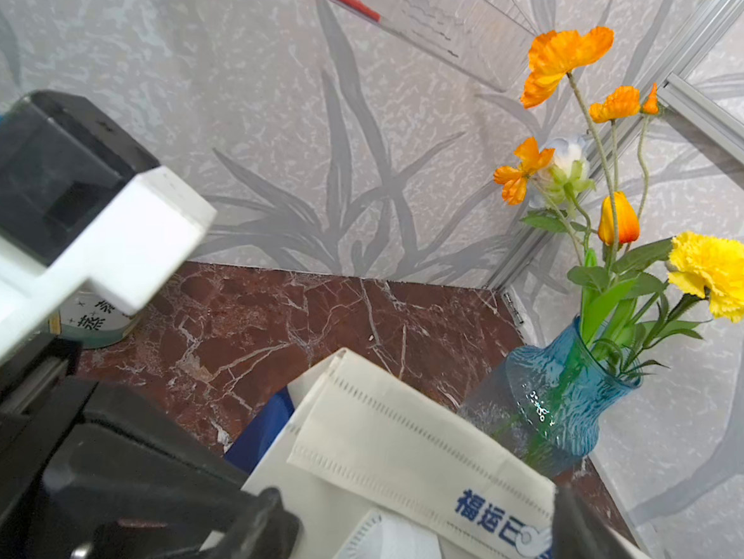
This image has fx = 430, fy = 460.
Input: right shift needed to reach the vase @ x=538, y=404? Return a boolean.
Output: True
Input: Along the gripper's pointing direction, would the vase @ x=538, y=404 lie beyond a 0.5 m advance? Return a boolean.
Output: False
